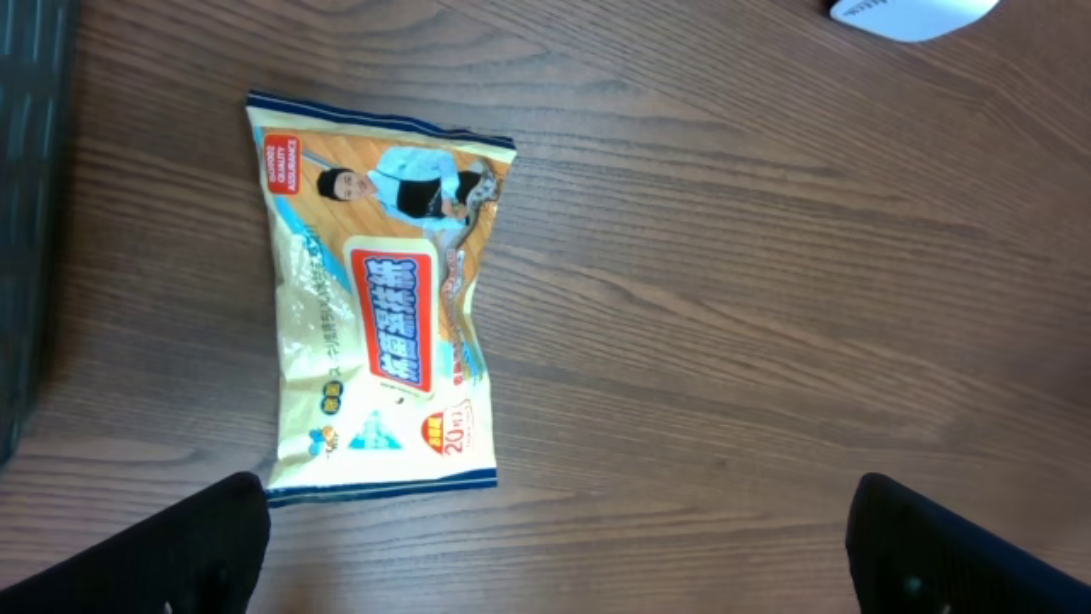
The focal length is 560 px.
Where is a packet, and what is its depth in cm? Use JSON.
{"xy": [380, 185], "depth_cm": 27.8}
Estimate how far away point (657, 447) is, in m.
0.423
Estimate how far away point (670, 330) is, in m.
0.401
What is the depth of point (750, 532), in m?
0.474
